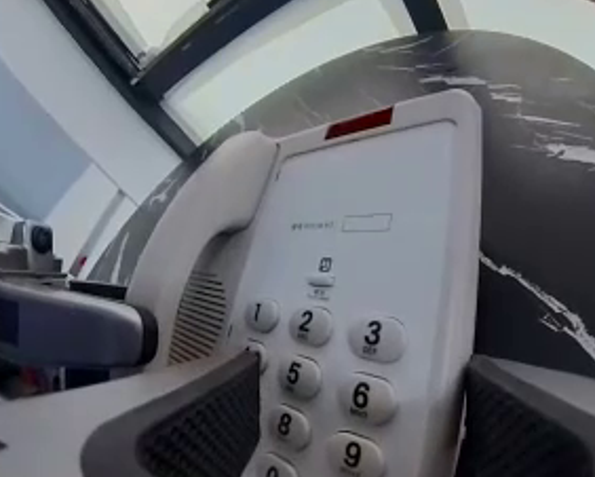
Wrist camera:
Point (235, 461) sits 3.3 inches from the camera.
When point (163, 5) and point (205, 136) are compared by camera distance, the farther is point (205, 136).
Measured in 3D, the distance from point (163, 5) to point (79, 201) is 24.4 inches.
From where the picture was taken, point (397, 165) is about 4.5 inches away.
